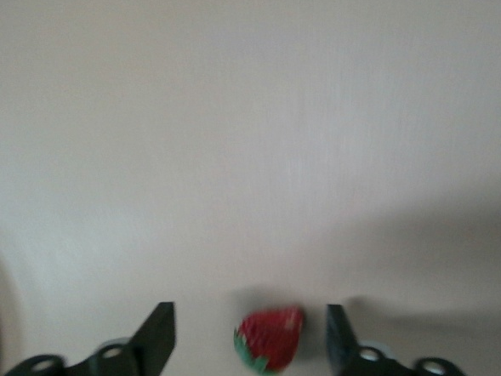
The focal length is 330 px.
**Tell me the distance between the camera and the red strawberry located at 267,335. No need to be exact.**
~17 cm

